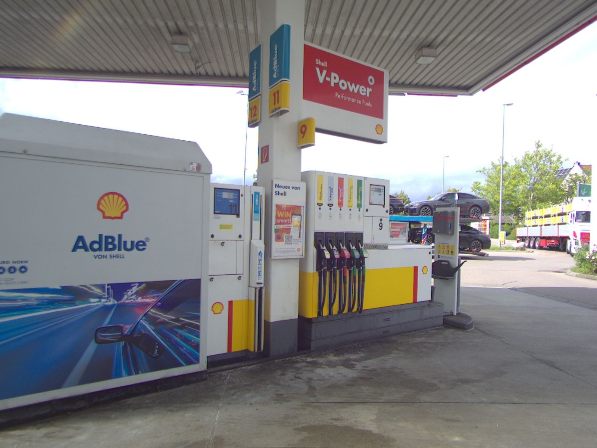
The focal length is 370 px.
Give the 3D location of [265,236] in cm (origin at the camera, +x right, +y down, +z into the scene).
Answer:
(-39, 14, 432)

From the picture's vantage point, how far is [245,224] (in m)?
3.97

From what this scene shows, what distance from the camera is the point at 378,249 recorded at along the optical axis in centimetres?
509

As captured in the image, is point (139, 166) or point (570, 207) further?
point (570, 207)

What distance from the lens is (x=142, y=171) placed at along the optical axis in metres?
3.24

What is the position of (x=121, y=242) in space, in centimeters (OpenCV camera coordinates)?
(-154, 15, 315)

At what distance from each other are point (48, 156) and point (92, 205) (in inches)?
18.7

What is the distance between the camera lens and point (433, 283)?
647 cm

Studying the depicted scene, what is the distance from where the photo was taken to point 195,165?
11.5ft

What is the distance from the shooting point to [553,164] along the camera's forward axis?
5526cm

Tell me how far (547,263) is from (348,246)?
61.1ft

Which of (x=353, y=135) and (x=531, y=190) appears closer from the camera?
(x=353, y=135)

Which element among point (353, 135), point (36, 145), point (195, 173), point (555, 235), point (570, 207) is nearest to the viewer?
point (36, 145)

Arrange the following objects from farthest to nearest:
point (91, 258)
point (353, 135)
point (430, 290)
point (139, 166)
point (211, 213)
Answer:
point (430, 290), point (353, 135), point (211, 213), point (139, 166), point (91, 258)

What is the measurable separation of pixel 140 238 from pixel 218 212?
2.80ft

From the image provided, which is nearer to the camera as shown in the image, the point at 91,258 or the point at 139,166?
the point at 91,258

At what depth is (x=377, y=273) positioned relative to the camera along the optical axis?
16.7 ft

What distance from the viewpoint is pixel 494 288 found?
399 inches

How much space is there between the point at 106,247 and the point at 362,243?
123 inches

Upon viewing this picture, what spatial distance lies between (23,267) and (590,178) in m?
19.1

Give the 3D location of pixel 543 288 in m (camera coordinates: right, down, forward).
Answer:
(6.60, 1.68, 10.07)

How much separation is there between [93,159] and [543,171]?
71.0 m

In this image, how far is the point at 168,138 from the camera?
3425 mm
